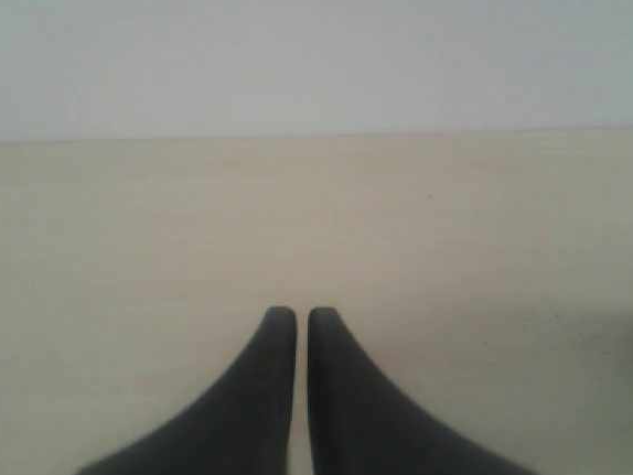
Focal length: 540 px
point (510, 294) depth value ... 0.408 m
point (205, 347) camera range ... 0.375 m
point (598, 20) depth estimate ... 0.588 m
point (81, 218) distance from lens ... 0.521 m
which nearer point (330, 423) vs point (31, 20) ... Point (330, 423)
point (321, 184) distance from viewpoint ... 0.565 m
